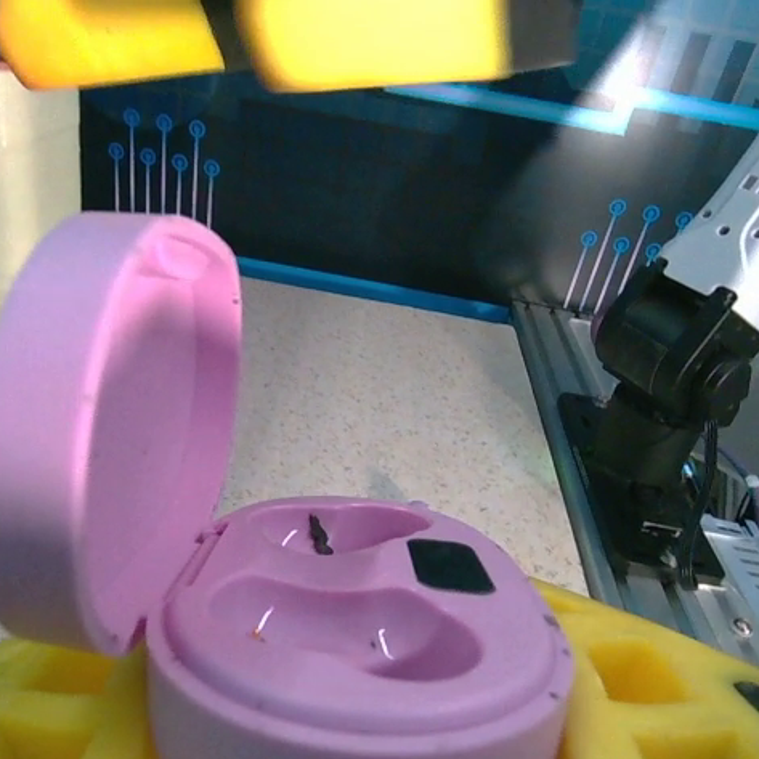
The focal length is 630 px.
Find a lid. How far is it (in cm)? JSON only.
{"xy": [79, 435], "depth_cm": 4.0}
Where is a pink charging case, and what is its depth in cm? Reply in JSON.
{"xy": [332, 633], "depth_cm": 6.1}
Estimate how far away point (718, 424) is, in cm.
38.8
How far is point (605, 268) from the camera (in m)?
0.703
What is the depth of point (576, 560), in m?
0.381
